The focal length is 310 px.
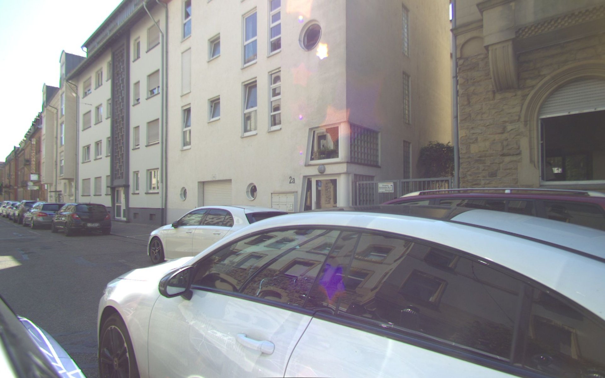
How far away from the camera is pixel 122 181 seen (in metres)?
21.2

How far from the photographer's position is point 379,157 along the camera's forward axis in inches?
435

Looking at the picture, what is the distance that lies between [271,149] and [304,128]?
168 cm

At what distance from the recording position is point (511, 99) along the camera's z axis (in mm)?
6771

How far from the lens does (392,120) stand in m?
11.8

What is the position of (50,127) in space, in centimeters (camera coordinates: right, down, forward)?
(-2961, -707, 3764)

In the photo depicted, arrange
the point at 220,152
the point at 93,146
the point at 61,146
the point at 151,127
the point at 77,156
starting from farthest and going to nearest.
1. the point at 61,146
2. the point at 77,156
3. the point at 93,146
4. the point at 151,127
5. the point at 220,152

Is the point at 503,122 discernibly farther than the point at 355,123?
No

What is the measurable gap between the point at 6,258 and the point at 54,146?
37.3m

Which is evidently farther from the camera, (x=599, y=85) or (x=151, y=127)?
(x=151, y=127)

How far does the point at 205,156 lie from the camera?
47.9ft

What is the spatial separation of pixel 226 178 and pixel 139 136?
990cm

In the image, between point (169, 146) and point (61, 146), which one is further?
point (61, 146)

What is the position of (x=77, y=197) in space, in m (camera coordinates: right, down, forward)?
(-19.73, 0.79, 28.21)

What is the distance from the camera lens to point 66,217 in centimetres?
1365

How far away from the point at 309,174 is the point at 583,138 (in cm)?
871

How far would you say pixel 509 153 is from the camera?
6.79 metres

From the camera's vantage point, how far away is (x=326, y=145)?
12928 millimetres

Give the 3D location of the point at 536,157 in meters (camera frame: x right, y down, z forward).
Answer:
(4.94, -0.61, 6.51)

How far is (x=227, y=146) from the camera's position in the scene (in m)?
13.5

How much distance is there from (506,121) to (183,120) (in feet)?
46.8

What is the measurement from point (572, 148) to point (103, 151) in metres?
27.6

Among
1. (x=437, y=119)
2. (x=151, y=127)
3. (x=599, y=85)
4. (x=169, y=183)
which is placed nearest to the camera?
(x=599, y=85)
